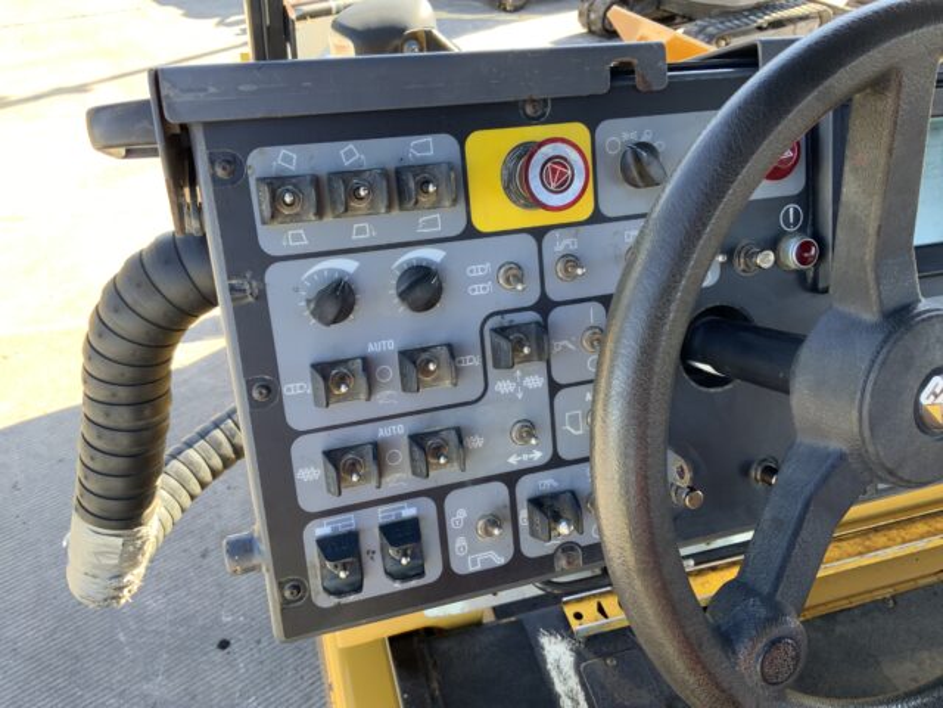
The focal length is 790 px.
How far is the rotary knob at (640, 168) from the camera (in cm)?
48.3
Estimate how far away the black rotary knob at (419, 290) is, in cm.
46.3
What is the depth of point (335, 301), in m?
0.442
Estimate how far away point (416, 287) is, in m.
0.454
